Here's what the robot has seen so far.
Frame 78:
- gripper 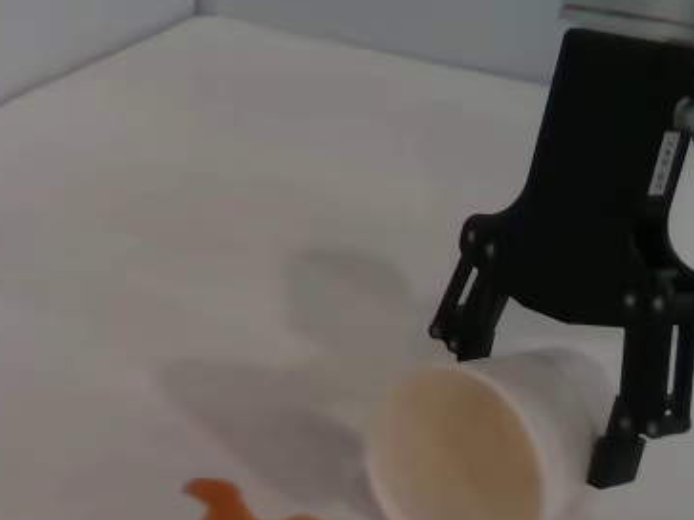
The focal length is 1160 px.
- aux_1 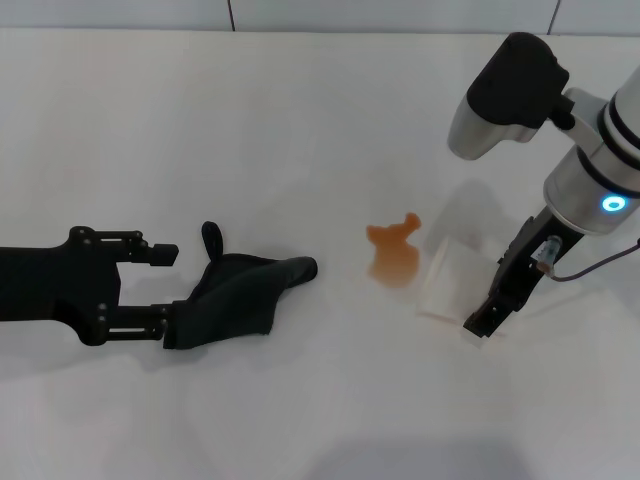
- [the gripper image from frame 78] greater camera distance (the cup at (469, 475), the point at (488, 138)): the point at (488, 138)
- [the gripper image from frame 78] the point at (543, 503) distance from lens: 39.1 centimeters
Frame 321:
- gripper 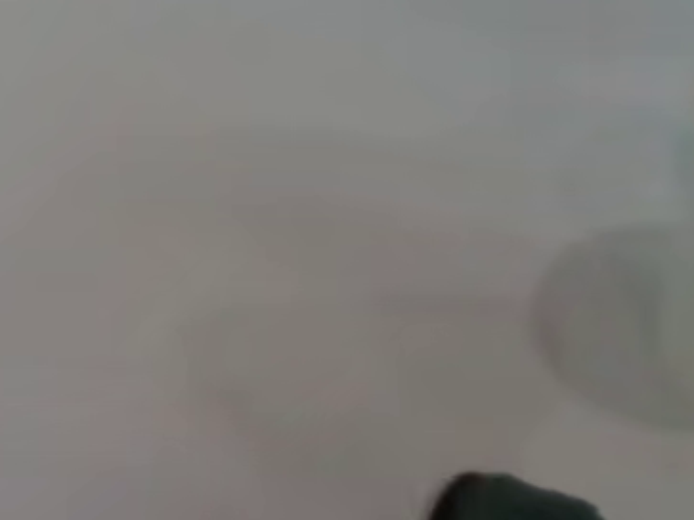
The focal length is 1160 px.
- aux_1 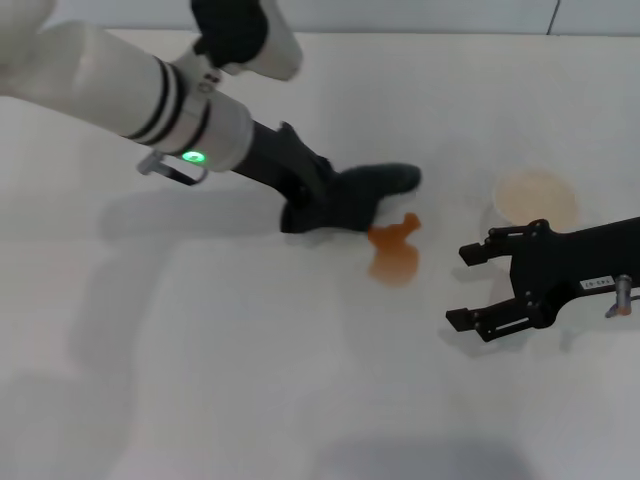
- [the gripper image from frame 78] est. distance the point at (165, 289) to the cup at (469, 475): 19.8 centimeters
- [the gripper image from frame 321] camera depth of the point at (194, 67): 40.1 centimeters
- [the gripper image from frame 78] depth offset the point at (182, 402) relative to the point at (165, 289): -8.2 centimeters
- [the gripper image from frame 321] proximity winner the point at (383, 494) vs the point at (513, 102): the point at (383, 494)
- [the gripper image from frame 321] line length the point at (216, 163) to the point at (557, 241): 10.7 centimeters
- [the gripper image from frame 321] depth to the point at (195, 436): 29.6 centimeters
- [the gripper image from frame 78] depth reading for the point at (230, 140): 73.3 centimeters
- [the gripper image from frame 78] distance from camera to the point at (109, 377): 47.9 centimeters
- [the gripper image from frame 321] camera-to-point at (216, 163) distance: 36.8 centimeters
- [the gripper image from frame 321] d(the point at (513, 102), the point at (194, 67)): 10.7 centimeters
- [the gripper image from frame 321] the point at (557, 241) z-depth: 34.6 centimeters
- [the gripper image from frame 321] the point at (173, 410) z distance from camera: 30.2 centimeters
